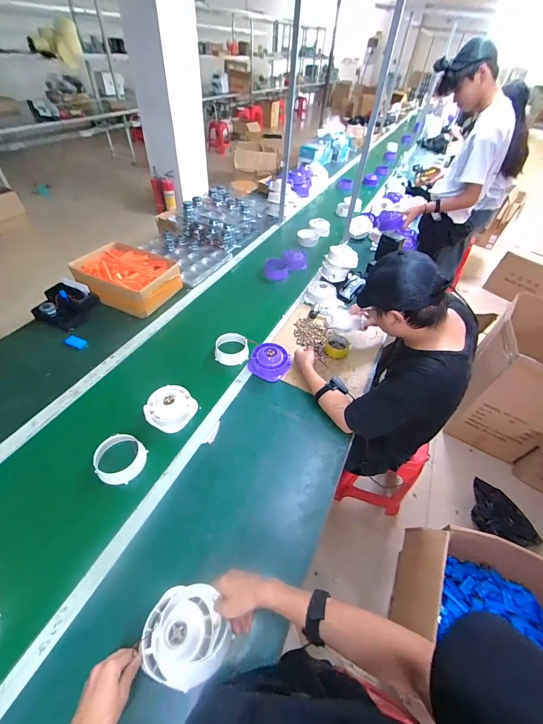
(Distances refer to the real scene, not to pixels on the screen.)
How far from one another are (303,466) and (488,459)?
135.1 centimetres

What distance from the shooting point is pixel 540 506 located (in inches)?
58.25

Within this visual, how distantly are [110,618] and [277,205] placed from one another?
1935mm

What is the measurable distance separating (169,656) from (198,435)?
1.541 feet

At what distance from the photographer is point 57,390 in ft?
3.56

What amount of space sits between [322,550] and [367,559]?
20.6 centimetres

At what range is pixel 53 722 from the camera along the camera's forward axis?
1.744 feet

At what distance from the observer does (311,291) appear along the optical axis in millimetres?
1326

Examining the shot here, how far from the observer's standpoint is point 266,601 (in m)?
0.48

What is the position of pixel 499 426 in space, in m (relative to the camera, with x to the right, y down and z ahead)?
(1.186, 0.336, 1.535)

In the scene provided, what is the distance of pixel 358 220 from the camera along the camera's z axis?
1740 mm

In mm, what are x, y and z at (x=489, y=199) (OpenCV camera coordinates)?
(1347, -1009, 1825)

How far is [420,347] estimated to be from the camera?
0.81m

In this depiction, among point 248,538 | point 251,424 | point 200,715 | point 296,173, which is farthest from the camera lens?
point 296,173

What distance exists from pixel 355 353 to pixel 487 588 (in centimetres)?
99.6

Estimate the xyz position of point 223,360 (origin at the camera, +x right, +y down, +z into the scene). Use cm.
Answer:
(-17.4, -0.6, 107.9)

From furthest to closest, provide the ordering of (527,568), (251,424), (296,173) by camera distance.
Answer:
(296,173)
(527,568)
(251,424)

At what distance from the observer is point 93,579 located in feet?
2.11

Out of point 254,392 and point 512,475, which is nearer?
point 254,392

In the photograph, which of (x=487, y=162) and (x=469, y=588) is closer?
(x=469, y=588)

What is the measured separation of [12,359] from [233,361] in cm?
78.3

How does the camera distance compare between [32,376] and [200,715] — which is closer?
[200,715]

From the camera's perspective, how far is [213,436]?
34.70 inches
